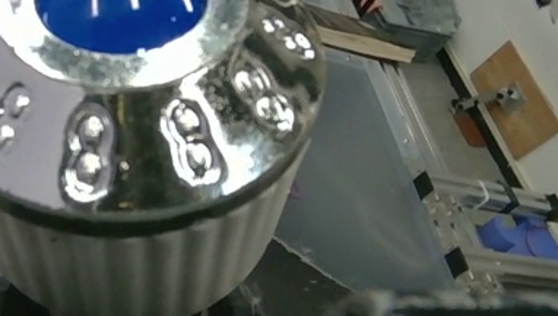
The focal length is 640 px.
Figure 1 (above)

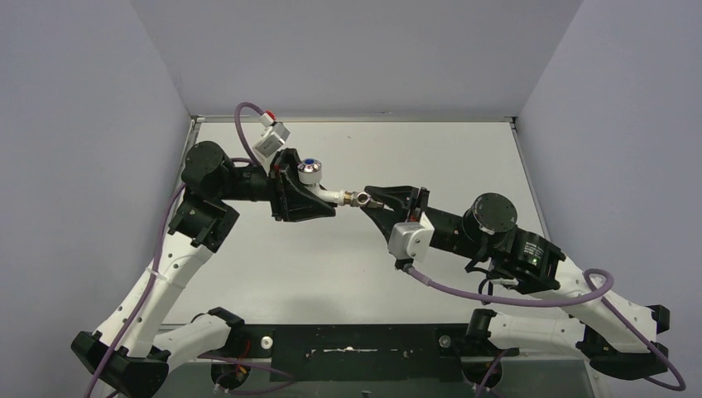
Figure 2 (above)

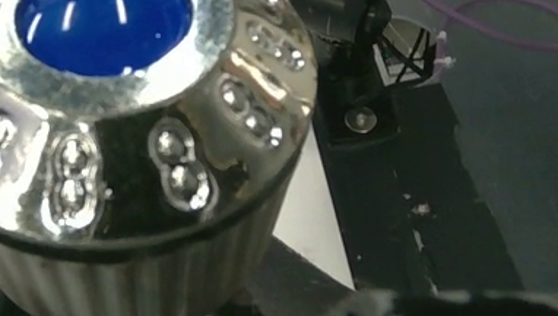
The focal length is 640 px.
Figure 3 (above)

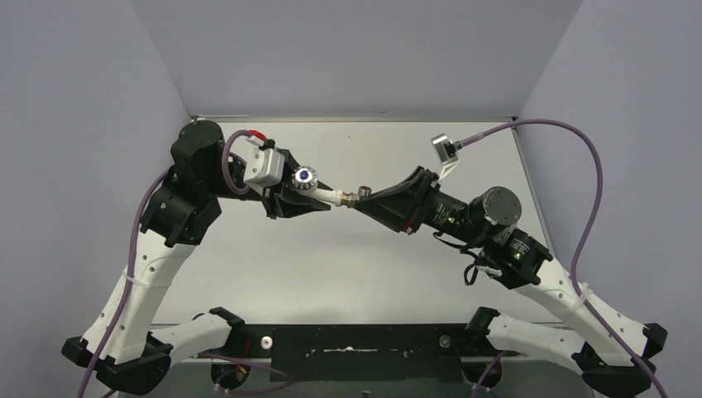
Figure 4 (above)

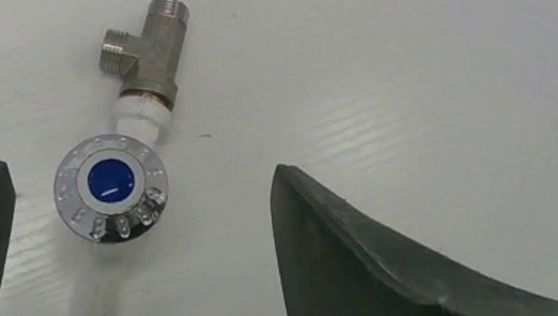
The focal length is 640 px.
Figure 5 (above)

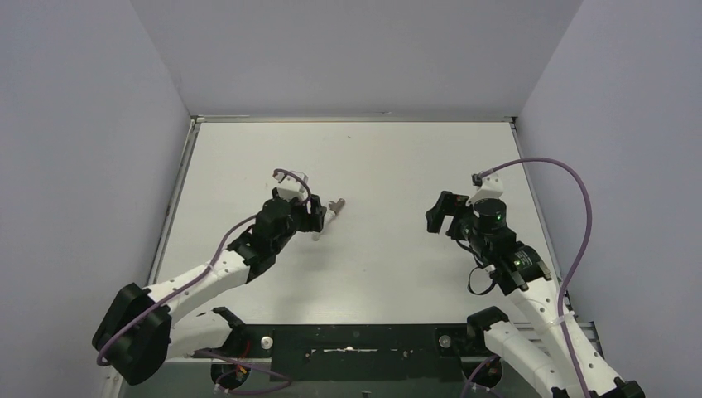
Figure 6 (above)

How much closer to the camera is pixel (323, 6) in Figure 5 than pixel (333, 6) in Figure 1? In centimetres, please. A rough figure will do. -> 85 cm.
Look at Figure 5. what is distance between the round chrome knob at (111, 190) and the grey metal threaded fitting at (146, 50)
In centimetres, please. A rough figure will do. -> 10 cm.
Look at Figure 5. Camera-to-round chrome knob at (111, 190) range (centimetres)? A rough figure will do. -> 20 cm.
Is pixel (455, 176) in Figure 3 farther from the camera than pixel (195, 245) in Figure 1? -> Yes.
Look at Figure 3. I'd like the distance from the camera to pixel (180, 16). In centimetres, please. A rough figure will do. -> 6 cm.
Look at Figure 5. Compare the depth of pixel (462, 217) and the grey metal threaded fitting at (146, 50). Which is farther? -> Pixel (462, 217).
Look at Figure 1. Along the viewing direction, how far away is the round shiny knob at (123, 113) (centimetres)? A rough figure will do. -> 5 cm.
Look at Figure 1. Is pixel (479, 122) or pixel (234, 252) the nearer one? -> Pixel (234, 252).
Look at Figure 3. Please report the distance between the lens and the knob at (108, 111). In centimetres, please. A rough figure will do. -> 5 cm.
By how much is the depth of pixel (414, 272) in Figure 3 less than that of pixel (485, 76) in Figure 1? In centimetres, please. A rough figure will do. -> 232 cm.
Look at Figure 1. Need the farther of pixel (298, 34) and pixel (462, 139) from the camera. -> Pixel (462, 139).
